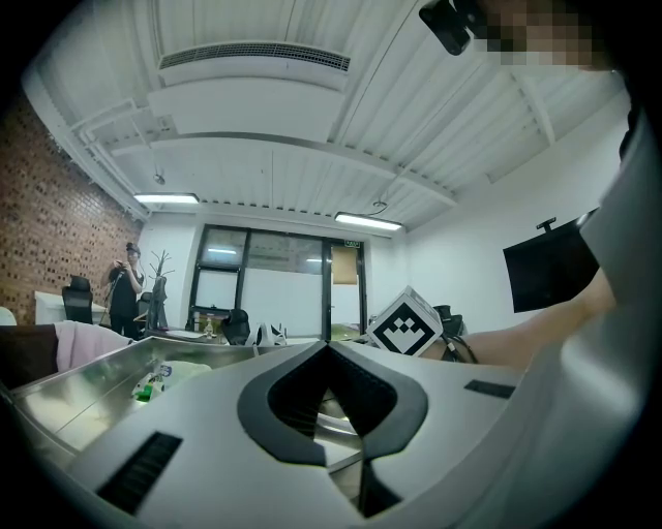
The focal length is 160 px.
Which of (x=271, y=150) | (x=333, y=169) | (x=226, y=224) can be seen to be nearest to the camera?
(x=271, y=150)

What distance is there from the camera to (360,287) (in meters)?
3.578

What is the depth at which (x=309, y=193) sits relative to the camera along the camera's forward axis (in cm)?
255.3

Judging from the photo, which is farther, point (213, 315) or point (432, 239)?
point (432, 239)

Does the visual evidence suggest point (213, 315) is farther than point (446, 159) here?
Yes

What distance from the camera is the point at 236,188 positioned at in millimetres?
2259

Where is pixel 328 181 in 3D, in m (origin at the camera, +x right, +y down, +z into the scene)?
(-0.027, -1.277, 2.265)

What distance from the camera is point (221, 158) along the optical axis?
1625 mm

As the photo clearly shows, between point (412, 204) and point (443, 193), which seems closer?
point (443, 193)

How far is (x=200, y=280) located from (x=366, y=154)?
3584mm

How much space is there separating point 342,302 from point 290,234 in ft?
6.230

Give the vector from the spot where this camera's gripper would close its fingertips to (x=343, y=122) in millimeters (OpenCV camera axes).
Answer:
(141, -1580, 1237)

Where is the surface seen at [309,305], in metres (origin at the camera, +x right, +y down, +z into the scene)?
(-0.416, 0.864, 3.110)

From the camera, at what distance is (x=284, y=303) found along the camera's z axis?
9.749 ft

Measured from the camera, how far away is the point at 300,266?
3.258 metres

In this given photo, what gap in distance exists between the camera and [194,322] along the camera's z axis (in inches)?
91.56

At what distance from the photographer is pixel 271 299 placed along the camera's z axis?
290.8cm

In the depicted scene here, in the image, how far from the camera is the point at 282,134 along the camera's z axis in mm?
1140

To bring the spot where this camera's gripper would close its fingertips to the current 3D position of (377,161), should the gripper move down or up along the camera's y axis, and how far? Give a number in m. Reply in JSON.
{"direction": "up", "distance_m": 1.406}

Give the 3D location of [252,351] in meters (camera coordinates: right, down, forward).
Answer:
(-0.247, 0.285, 0.431)

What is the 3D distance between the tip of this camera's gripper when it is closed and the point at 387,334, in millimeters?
85

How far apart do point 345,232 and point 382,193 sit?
51.11 inches

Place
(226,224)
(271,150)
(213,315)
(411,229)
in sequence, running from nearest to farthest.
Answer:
(271,150)
(213,315)
(226,224)
(411,229)

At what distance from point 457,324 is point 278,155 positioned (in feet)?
9.683

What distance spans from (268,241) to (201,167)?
6.042ft

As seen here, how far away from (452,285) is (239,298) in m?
3.982

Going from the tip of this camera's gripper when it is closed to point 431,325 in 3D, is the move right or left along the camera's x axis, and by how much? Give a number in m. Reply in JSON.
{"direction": "right", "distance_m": 0.106}
